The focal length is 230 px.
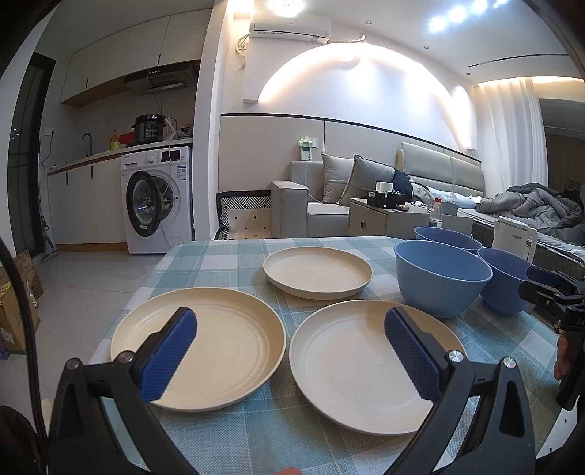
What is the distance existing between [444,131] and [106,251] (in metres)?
4.274

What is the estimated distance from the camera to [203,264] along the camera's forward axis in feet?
1.460

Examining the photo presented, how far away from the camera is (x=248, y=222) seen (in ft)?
7.280

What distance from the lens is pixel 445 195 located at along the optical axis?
1.907 m

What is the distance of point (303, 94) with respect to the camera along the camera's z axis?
192.4 centimetres

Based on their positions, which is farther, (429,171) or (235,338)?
(429,171)

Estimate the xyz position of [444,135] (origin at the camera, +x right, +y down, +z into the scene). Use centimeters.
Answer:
(216.3, -150.2, 234.2)

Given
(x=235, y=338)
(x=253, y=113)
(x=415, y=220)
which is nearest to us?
(x=235, y=338)

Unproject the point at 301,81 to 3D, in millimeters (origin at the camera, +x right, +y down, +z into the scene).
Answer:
(112, -1651, 1873)

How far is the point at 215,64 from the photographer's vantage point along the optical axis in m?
1.260

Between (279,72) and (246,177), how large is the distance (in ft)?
3.840

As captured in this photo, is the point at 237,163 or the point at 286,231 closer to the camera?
the point at 286,231

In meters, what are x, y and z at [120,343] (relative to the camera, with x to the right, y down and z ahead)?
(-0.189, 0.112, 0.176)

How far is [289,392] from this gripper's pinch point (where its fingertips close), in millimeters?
115

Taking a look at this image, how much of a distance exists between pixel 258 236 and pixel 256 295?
181.6cm

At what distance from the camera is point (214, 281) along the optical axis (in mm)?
378

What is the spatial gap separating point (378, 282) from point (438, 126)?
3.131 meters

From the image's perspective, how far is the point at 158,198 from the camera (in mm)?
1244

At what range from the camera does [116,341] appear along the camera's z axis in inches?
6.76

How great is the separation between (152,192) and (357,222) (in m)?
1.303

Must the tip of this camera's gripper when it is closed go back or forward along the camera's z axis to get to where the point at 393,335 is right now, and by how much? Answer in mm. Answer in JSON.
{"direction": "back", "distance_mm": 36}

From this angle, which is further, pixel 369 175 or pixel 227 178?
pixel 227 178

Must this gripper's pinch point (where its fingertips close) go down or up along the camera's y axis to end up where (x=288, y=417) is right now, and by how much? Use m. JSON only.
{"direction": "down", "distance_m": 0.114}

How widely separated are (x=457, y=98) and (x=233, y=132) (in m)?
3.325

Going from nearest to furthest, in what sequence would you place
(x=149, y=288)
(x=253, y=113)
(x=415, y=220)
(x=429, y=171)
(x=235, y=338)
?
1. (x=235, y=338)
2. (x=149, y=288)
3. (x=415, y=220)
4. (x=253, y=113)
5. (x=429, y=171)

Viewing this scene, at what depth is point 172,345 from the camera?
0.250 ft

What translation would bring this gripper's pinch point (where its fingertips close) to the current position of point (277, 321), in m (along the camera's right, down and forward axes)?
(-0.015, 0.056, 0.115)
